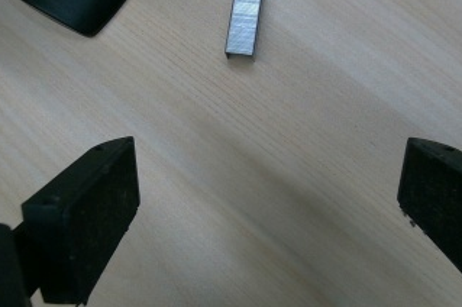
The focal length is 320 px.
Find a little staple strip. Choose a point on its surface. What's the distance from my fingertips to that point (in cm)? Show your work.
Where the fingertips would meet: pixel (266, 151), depth ≈ 11.2 cm
Little staple strip: pixel (245, 18), depth ≈ 13.6 cm
Ahead = object depth - fingertip depth = 13.6 - 11.2 = 2.4 cm
Right of the fingertips ≈ -0.7 cm
Down from the fingertips ≈ -5.6 cm
Straight-line distance = √(ahead² + right² + down²) = √(2.4² + (-0.7)² + (-5.6)²) = 6.1 cm
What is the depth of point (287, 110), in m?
0.141
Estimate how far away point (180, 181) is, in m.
0.142
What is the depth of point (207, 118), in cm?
14.3
